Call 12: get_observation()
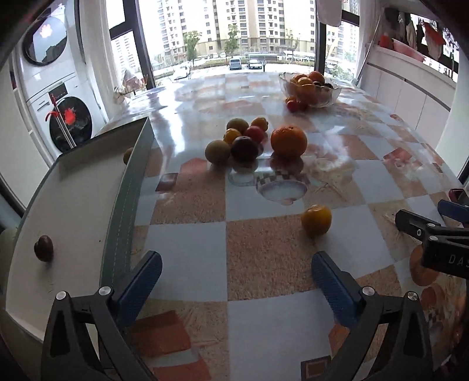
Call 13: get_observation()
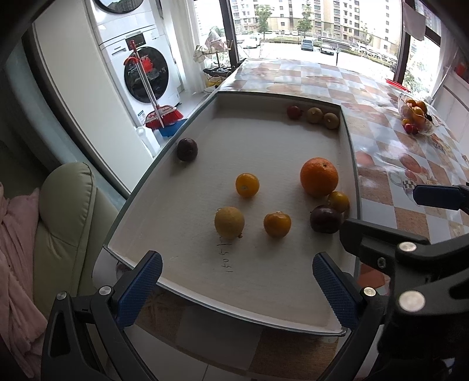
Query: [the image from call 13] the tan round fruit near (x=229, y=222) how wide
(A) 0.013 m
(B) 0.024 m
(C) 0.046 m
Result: B
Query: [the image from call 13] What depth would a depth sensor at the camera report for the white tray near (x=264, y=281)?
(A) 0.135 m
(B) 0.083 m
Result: A
